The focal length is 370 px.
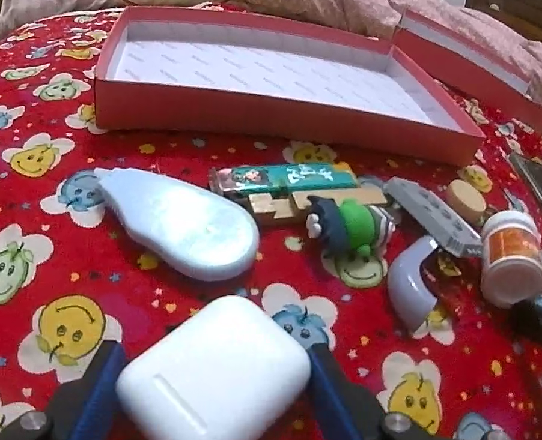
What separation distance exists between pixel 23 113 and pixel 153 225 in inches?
5.61

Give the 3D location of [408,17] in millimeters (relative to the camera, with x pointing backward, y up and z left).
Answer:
(-576, 376, -268)

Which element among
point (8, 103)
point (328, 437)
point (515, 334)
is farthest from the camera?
point (8, 103)

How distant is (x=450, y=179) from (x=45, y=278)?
0.27 m

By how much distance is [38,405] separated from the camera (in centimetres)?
9.5

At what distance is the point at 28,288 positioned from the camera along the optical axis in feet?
0.40

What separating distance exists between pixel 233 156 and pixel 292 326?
0.10 meters

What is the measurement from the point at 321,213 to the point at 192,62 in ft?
0.63

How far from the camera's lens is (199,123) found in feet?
0.67

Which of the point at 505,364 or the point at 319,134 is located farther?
the point at 319,134

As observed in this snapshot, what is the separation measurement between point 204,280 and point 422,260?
0.10 metres

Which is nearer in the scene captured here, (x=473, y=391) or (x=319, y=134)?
(x=473, y=391)

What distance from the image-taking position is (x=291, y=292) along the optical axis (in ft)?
0.51

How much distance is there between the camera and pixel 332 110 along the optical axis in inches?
8.31

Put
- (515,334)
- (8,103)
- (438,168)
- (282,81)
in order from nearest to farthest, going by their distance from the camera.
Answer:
(515,334) → (8,103) → (438,168) → (282,81)

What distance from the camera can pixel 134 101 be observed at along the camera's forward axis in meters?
0.18

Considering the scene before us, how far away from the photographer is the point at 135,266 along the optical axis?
0.14 metres

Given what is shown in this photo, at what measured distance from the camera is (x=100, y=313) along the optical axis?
4.92 inches

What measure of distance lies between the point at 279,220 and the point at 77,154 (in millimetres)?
115

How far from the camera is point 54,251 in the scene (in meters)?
0.14

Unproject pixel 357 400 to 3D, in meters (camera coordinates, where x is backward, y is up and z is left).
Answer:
(-0.087, -0.046, -0.024)

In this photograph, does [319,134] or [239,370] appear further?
[319,134]

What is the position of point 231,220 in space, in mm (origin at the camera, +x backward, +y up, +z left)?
(-154, 0, 17)
